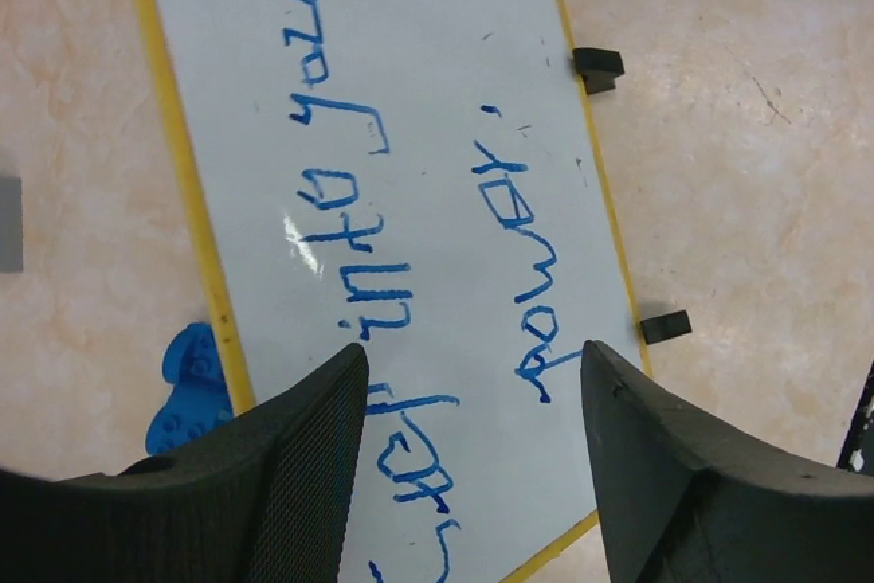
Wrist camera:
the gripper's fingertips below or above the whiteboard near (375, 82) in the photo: below
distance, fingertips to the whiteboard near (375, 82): 12.8 cm
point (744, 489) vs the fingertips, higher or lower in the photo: lower
